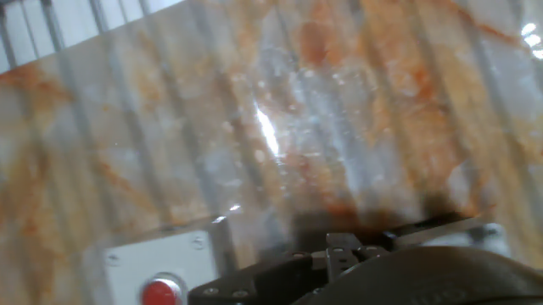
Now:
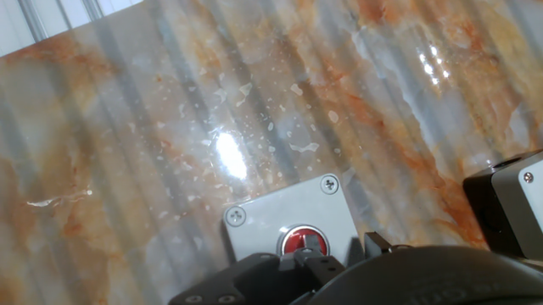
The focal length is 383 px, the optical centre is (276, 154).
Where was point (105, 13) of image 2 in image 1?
[66, 46]
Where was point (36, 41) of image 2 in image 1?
[10, 68]
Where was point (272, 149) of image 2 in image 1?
[198, 181]
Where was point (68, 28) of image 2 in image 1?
[36, 58]
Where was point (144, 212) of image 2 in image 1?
[84, 223]
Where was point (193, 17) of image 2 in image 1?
[140, 51]
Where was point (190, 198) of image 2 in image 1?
[122, 217]
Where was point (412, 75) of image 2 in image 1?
[346, 121]
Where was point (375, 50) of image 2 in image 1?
[312, 92]
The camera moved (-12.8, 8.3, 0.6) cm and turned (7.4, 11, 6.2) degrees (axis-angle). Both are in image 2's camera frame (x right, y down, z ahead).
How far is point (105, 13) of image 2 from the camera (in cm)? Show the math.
Same point in image 1: (66, 46)
Lens distortion: small
With the camera's turn undone = (66, 46) rotated by (-7.4, -11, -6.2) degrees = (-44, 116)
Parallax in x = -44 − 105 = -149 px
Pixels from centre = -44 − 276 = -320 px
Depth = (focal length × move right − pixels from centre × move ahead) / parallax = (383 × (-12.8) − (-320) × 0.6) / (-149) = (-4902.4 − (-192)) / (-149) = -4710.4 / (-149) = 31.6 cm
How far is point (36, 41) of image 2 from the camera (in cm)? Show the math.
Same point in image 1: (10, 68)
Lens distortion: small
With the camera's turn undone = (10, 68) rotated by (-7.4, -11, -6.2) degrees = (-118, 146)
Parallax in x = -118 − 36 = -154 px
Pixels from centre = -118 − 276 = -394 px
Depth = (focal length × move right − pixels from centre × move ahead) / parallax = (383 × (-12.8) − (-394) × 0.6) / (-154) = (-4902.4 − (-236.4)) / (-154) = -4666 / (-154) = 30.3 cm
